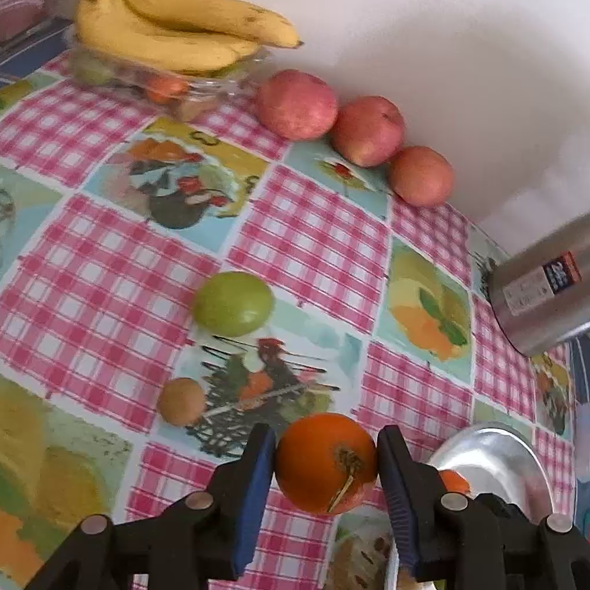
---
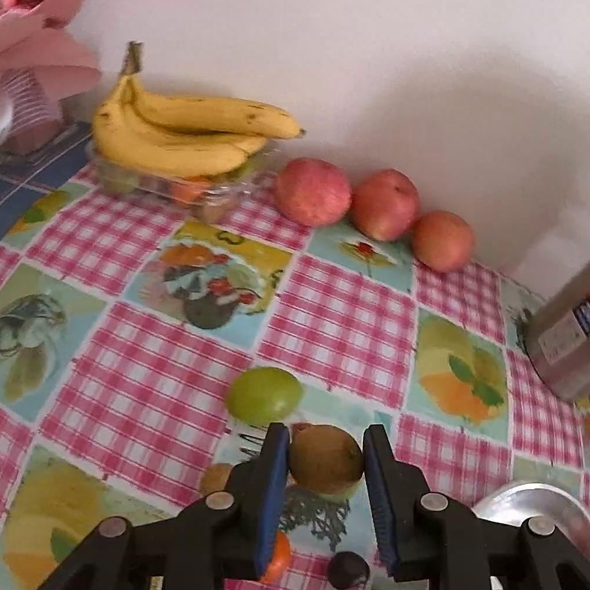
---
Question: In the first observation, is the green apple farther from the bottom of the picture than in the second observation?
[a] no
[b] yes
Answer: b

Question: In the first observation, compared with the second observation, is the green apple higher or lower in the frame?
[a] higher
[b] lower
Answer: a

